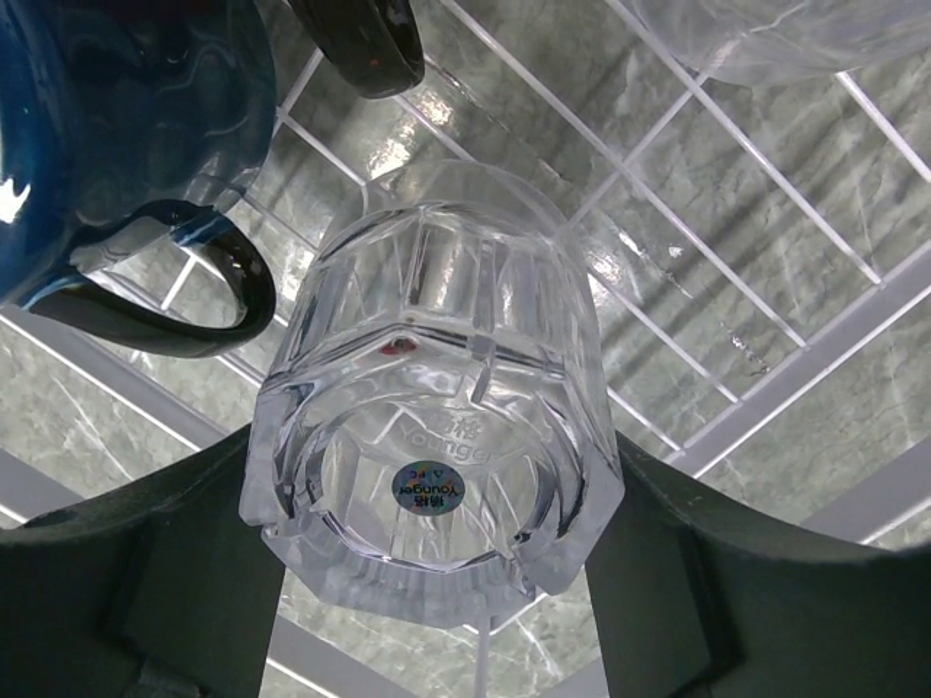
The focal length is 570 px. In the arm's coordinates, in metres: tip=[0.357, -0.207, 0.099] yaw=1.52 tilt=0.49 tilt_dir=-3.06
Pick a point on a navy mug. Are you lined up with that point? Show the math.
Navy mug: pixel (137, 102)
Going straight down, the gripper lands at: (440, 420)
Offset right in the picture ≈ -0.053 m
Offset up in the picture ≈ 0.075 m
Picture right, in the arm's axes = (cos(yaw), sin(yaw)) = (cos(1.52), sin(1.52)) = (0.051, 0.999)
Picture up, in the arm's axes = (-sin(yaw), cos(yaw)) = (-0.999, 0.051)
Move = offset right × picture right + offset up × picture up = -0.053 × (0.051, 0.999) + 0.075 × (-0.999, 0.051) = (-0.078, -0.049) m
Goal = tip + move = (0.357, -0.207) + (-0.078, -0.049) = (0.279, -0.256) m
Distance to move = √((-0.078)² + (-0.049)²) = 0.092 m
Lined up (within 0.02 m)? 0.092 ≥ 0.02, so no
